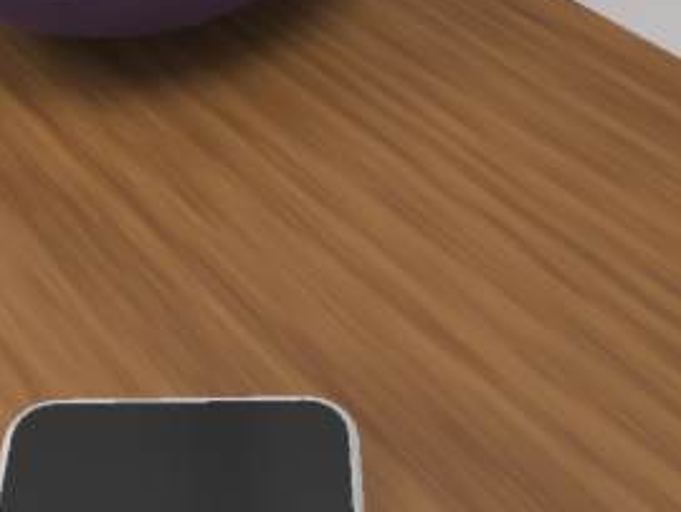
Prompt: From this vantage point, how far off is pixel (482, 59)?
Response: Roughly 31.3 centimetres from the viewpoint.

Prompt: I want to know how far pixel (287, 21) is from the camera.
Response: 32.7 centimetres or so.

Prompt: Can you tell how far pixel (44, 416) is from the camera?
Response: 21.7 centimetres.

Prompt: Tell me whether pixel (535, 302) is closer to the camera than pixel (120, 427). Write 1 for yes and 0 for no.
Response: 0

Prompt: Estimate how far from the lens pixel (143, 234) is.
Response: 26.5 centimetres, roughly.

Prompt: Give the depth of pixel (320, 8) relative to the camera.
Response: Close to 33.1 centimetres.

